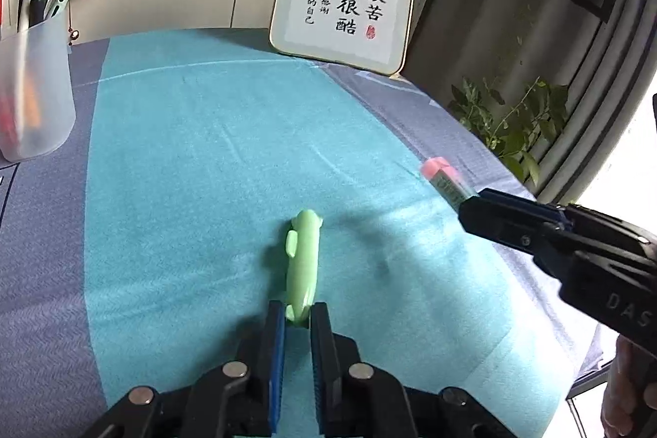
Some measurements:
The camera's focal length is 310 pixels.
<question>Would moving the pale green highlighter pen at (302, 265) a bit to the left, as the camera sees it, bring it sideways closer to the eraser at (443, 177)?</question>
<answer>No</answer>
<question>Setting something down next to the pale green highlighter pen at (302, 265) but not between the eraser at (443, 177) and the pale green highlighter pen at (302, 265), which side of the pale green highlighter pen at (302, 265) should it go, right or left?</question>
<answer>Left</answer>
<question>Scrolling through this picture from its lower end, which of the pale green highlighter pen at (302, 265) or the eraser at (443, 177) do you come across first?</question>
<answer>The pale green highlighter pen</answer>
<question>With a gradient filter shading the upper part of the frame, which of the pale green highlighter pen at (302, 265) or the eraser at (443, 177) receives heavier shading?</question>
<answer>The eraser</answer>
